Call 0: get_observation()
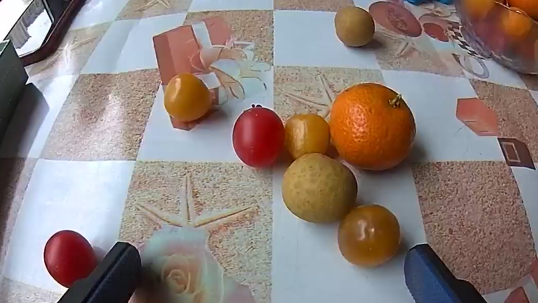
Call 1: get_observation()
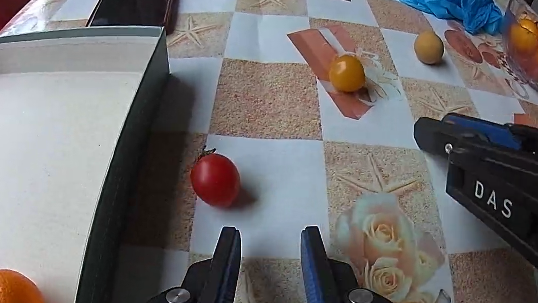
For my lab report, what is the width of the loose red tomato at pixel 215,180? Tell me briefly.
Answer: About 24 mm across.
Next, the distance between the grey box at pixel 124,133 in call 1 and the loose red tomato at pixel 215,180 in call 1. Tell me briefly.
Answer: It comes to 46 mm.
